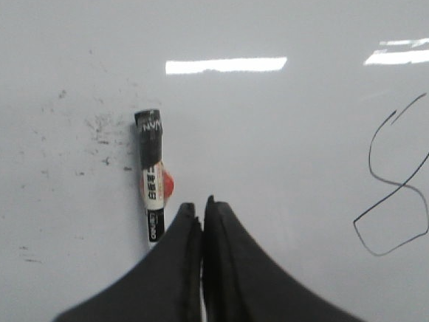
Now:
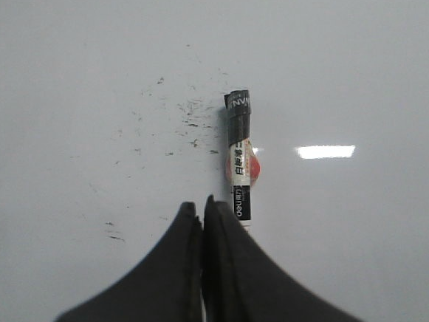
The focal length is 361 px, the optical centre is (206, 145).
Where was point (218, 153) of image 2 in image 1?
[132, 170]
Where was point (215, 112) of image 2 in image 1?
[127, 127]
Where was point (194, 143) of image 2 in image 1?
[106, 161]
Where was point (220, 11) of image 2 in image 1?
[124, 11]
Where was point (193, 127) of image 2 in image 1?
[104, 144]
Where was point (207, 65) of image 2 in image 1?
[114, 75]
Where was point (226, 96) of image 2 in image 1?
[136, 116]
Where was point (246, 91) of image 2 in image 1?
[157, 112]
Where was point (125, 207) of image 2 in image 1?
[38, 230]
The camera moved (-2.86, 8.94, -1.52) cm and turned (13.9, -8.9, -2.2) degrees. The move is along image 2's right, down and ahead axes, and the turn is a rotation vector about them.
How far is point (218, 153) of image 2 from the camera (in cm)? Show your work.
Same point in image 1: (132, 170)
Lens distortion: small
Without the rotation = (132, 170) rotated by (-13.9, 8.9, 2.2) degrees = (185, 258)
Parallax in y = 258 - 153 = 105 px
Pixels from centre = 258 - 145 = 113 px
Depth = (focal length * move down - pixels from centre * move ahead) / parallax = (361 * 8.94 - 113 * (-1.52)) / 105 = (3227.34 - (-171.76)) / 105 = 3399.1 / 105 = 32.4 cm
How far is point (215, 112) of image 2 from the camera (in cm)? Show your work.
Same point in image 1: (127, 127)
Lens distortion: small
Without the rotation = (127, 127) rotated by (-13.9, 8.9, 2.2) degrees = (183, 213)
Parallax in y = 213 - 112 = 101 px
Pixels from centre = 213 - 145 = 68 px
Depth = (focal length * move down - pixels from centre * move ahead) / parallax = (361 * 8.94 - 68 * (-1.52)) / 101 = (3227.34 - (-103.36)) / 101 = 3330.7 / 101 = 33.0 cm
